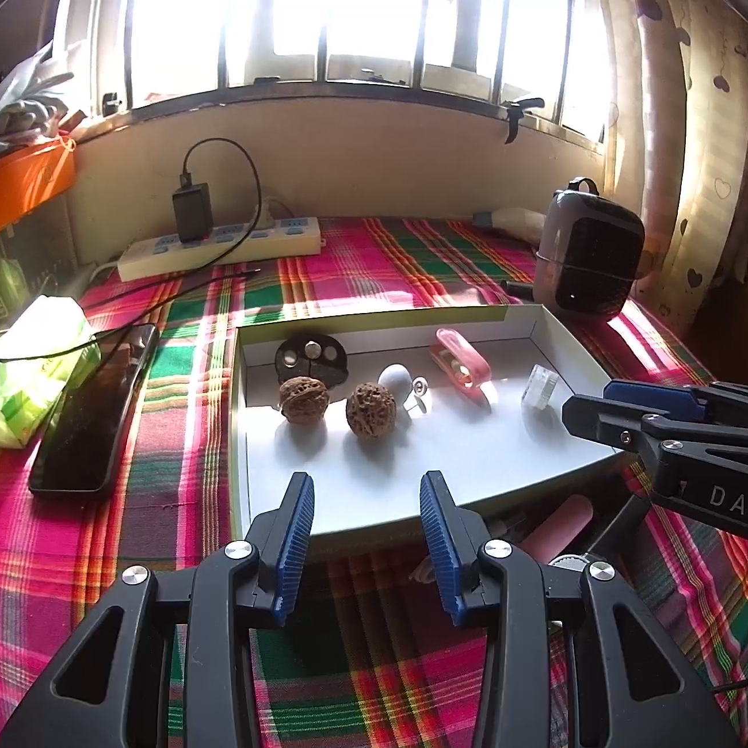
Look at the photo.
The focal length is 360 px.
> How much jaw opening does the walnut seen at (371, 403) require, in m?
approx. 0.03 m
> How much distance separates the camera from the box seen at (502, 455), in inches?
approx. 8 in
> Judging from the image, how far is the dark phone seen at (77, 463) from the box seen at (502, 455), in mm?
approx. 264 mm
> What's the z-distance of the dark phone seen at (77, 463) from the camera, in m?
approx. 0.16 m
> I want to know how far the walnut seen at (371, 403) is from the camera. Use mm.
approx. 188 mm
